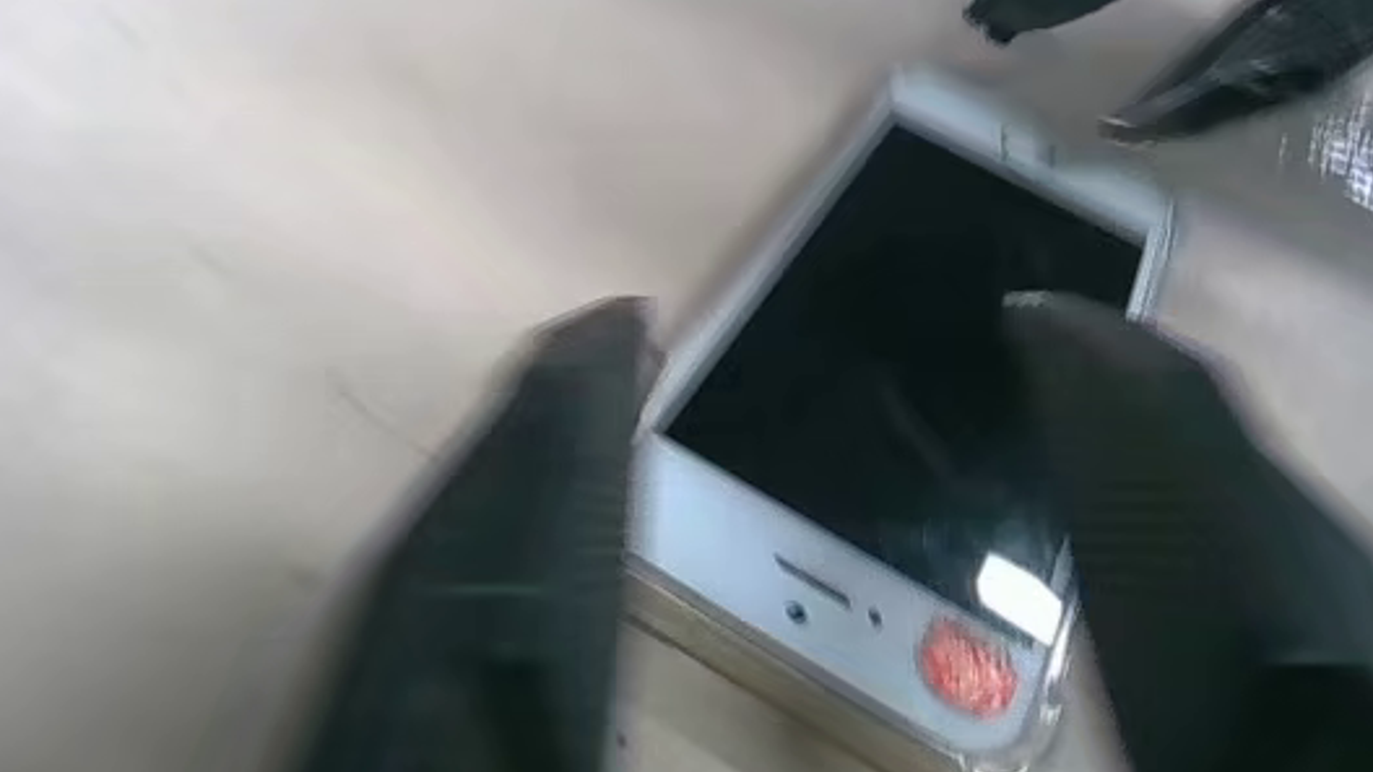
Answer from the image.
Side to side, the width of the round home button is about 1.2 centimetres.
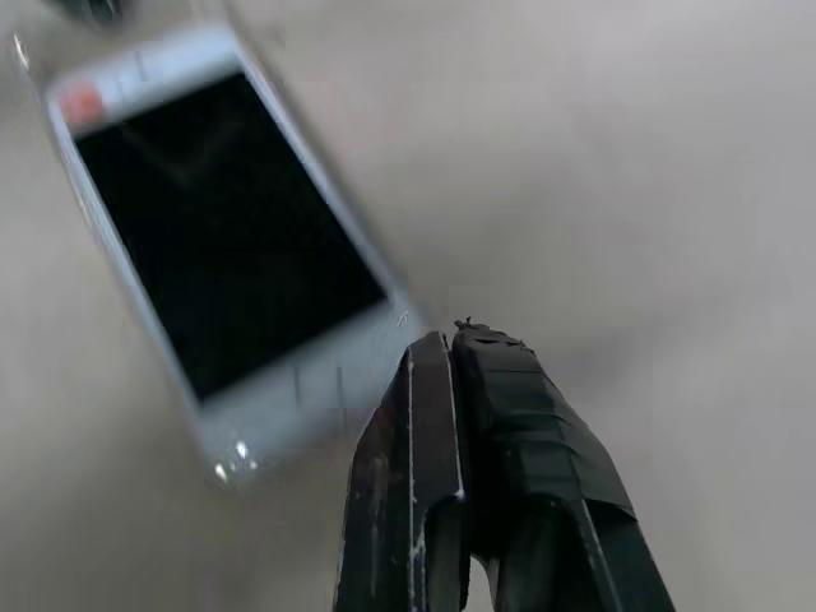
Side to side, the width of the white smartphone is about 6.1 centimetres.
